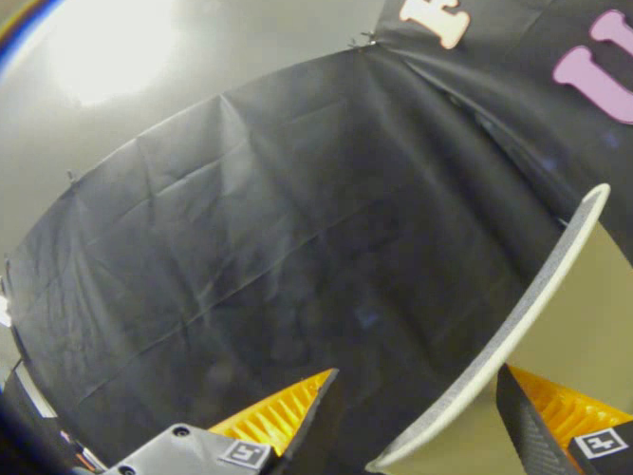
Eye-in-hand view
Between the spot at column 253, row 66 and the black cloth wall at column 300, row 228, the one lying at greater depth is the spot at column 253, row 66.
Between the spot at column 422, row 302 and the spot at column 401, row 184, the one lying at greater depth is the spot at column 401, row 184.
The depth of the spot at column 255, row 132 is 86.7 centimeters.
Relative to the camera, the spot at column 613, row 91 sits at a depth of 45.0 centimeters.
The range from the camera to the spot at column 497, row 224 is 79.6 centimeters.
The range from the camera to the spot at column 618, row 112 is 47.1 centimeters.
